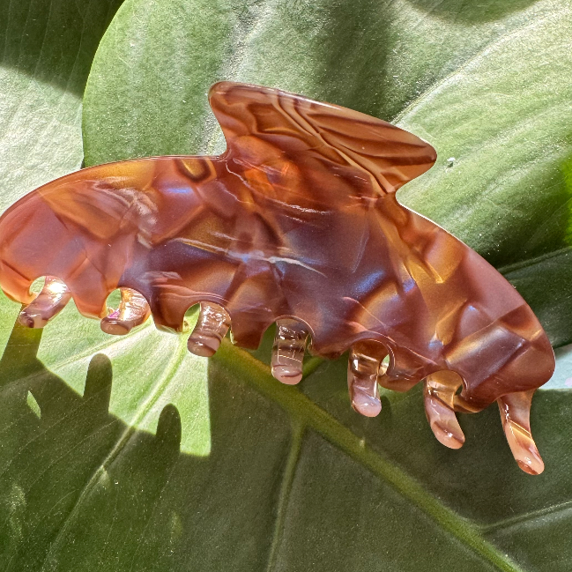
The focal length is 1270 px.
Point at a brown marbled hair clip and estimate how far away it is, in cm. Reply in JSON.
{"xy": [289, 260], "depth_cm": 23.2}
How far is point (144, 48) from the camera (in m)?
0.282
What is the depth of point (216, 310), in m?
0.242
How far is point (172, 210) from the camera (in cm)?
23.1
